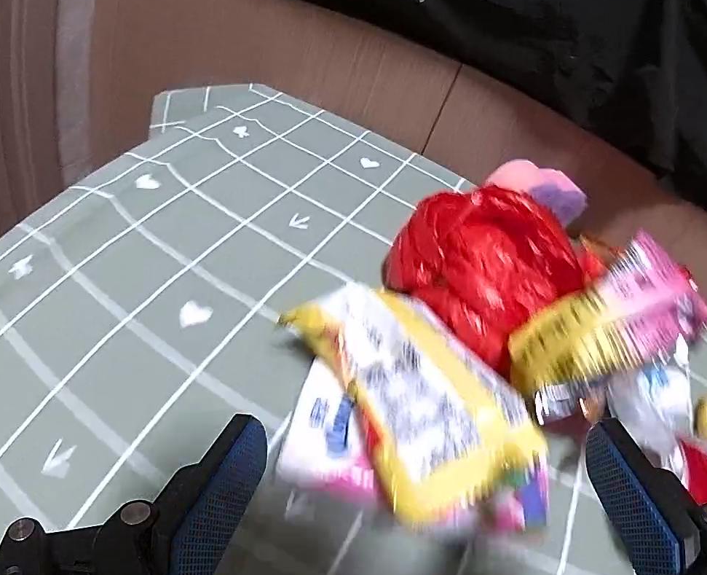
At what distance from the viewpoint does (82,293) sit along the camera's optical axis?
199 millimetres

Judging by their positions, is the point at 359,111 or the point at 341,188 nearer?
the point at 341,188

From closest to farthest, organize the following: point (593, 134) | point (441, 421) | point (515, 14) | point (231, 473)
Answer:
point (231, 473) < point (441, 421) < point (515, 14) < point (593, 134)

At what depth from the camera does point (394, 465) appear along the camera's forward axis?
0.143 meters

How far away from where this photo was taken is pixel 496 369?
0.182m

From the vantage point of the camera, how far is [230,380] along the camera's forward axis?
7.57 inches

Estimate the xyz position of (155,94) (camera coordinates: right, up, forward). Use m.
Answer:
(-0.251, 0.233, 0.478)

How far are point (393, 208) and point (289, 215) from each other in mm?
78

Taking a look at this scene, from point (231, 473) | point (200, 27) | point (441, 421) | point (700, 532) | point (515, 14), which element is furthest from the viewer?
point (200, 27)

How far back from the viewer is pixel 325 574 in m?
0.143

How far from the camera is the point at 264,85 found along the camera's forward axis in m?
0.399

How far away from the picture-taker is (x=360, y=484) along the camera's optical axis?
159 mm

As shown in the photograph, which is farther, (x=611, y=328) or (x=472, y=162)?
(x=472, y=162)

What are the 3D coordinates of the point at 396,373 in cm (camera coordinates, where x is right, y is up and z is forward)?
(1.6, -3.2, 16.5)

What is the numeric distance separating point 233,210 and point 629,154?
0.951ft

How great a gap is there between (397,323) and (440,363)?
0.081 ft

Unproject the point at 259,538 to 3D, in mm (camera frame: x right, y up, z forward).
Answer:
(-39, -93, 147)

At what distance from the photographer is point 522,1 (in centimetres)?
25.5

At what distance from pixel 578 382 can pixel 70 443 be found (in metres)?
0.206

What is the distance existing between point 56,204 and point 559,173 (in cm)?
35.2

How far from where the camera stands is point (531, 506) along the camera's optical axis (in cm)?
15.5

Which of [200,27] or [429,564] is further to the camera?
[200,27]

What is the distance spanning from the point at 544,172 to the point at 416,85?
0.140 metres
